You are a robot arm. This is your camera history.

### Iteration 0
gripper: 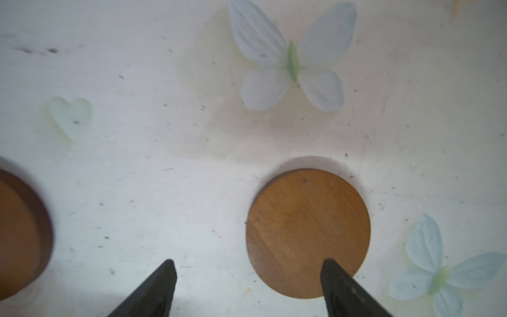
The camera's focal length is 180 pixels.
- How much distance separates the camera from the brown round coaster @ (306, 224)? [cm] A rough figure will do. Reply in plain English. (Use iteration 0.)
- About 15 cm from the camera.

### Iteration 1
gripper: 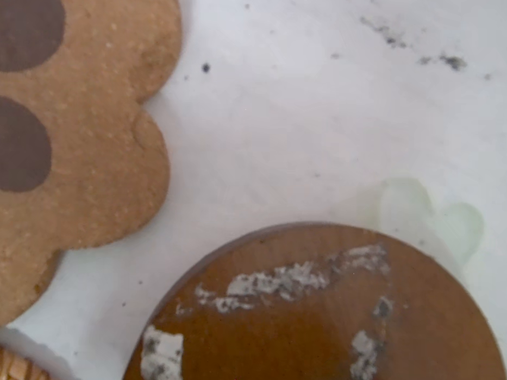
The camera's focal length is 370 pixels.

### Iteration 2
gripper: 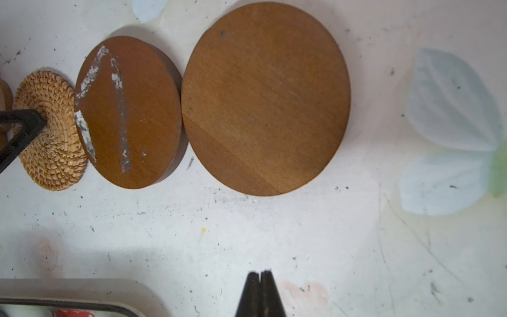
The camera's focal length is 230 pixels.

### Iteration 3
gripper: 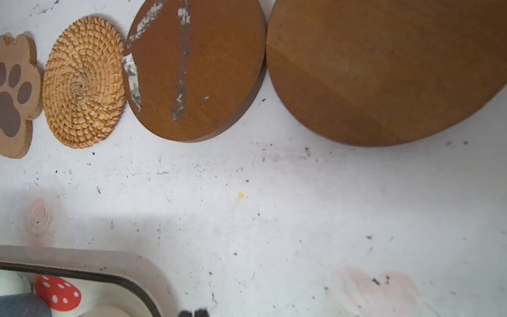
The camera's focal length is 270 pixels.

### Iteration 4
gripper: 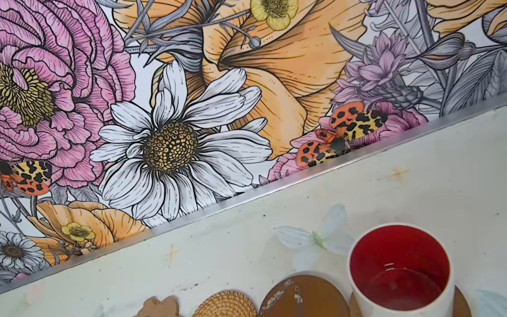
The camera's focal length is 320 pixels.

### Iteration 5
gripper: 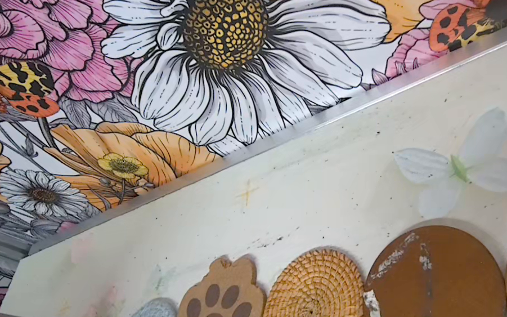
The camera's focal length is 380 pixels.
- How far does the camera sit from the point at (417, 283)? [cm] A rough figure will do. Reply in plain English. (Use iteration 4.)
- Its depth is about 34 cm.
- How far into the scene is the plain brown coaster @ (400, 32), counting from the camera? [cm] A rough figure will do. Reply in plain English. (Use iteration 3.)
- Around 15 cm.
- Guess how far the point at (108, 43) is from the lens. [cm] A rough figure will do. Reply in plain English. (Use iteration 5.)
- Depth: 46 cm.
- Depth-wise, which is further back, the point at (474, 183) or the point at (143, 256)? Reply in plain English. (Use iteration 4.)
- It's the point at (143, 256).
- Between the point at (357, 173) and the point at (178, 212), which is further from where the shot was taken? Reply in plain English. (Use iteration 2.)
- I think the point at (178, 212).
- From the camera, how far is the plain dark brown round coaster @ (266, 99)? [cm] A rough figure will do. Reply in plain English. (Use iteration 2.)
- 14 cm, roughly.
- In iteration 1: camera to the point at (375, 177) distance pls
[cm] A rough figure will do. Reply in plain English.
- It's about 11 cm away.
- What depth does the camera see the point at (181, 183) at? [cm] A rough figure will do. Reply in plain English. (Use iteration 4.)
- Approximately 57 cm.
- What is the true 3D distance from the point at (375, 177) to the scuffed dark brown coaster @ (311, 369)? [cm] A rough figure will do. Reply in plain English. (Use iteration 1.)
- About 5 cm, straight-line.
